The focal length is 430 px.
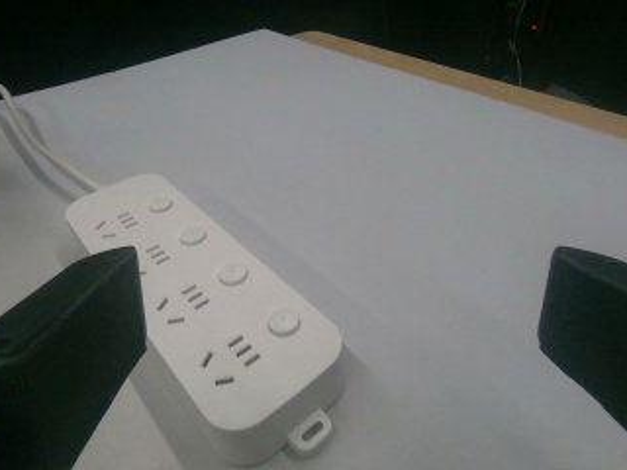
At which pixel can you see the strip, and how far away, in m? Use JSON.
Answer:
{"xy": [208, 302], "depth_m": 0.205}

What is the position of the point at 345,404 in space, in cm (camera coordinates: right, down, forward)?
(1.5, 7.9, 19.8)

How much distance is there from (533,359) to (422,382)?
0.194 feet

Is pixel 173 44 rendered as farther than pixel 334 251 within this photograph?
Yes

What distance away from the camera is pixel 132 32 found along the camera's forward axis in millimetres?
671

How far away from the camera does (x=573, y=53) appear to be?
187.5cm

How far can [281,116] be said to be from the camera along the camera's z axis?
0.432m

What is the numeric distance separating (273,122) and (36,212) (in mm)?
223

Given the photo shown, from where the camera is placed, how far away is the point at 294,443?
0.176 meters

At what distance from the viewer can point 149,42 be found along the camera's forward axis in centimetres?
69.9

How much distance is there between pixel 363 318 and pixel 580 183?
0.713 feet

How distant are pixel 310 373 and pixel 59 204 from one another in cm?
26.0

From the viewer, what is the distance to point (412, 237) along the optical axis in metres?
0.286

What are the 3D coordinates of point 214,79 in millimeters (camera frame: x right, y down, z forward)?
(-122, -192, 518)

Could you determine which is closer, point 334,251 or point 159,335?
point 159,335

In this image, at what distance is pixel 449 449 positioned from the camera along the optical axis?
183mm

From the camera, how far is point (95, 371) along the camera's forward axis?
2.82 inches

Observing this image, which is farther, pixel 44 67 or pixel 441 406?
pixel 44 67
